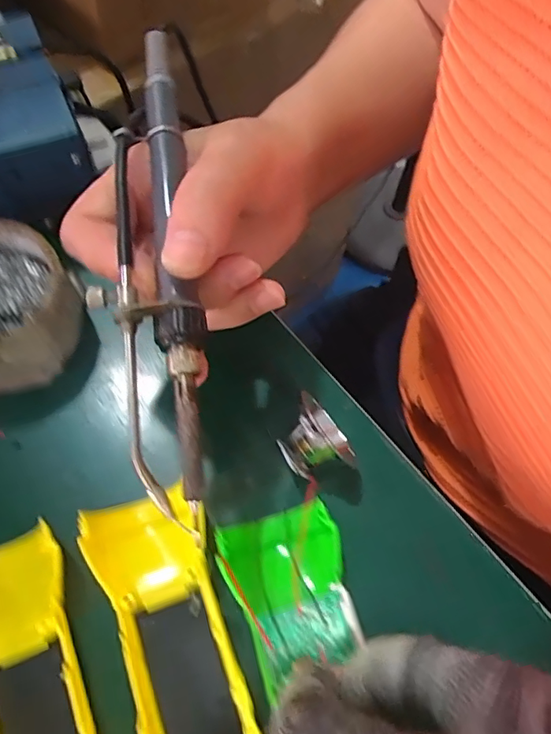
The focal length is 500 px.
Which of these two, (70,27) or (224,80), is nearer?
(70,27)

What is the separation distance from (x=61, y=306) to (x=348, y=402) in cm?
16.1

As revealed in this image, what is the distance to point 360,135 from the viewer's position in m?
0.29

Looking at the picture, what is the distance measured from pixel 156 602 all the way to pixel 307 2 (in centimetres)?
63.6

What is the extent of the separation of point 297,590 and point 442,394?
144mm

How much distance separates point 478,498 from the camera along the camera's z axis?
293 mm

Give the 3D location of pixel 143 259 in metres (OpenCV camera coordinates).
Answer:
(-0.051, -0.042, 0.194)

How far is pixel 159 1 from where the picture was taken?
49.3 centimetres

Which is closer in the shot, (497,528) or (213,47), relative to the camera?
(497,528)

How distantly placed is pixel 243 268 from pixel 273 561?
14.0 cm

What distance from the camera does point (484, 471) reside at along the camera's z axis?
28.1cm

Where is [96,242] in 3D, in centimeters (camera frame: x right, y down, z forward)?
(-7.0, -4.9, 19.5)

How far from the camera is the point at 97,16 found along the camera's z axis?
49.7 cm

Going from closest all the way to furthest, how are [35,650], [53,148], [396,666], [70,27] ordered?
[396,666] → [35,650] → [53,148] → [70,27]

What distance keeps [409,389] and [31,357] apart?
23.2cm

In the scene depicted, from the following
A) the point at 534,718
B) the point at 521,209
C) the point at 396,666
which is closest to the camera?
the point at 534,718

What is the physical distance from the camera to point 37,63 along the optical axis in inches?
11.11

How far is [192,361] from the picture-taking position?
0.590 ft

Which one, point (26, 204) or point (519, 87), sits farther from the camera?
point (26, 204)

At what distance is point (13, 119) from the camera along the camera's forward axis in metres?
0.27

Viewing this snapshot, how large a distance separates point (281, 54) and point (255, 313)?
0.53 metres

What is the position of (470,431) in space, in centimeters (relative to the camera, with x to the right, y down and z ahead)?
(11.0, 3.6, 28.1)

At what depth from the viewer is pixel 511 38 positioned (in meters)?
0.18
